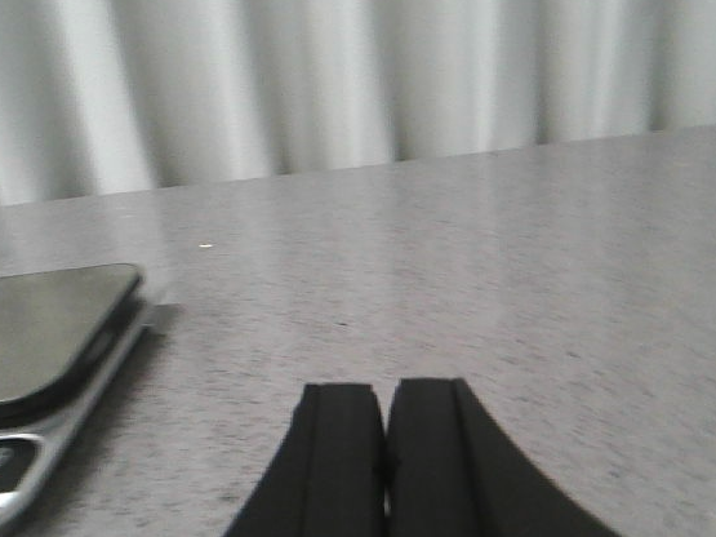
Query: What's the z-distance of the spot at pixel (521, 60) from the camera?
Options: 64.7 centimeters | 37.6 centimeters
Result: 64.7 centimeters
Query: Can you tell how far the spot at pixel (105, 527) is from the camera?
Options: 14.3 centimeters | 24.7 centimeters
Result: 24.7 centimeters
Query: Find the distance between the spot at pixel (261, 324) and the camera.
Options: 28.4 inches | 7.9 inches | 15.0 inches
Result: 15.0 inches
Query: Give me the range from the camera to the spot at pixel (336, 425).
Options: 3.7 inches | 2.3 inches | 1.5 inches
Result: 3.7 inches
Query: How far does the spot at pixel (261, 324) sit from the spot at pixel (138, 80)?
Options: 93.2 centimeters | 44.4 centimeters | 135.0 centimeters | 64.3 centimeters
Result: 44.4 centimeters
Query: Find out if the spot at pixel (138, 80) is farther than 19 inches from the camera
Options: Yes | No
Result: Yes
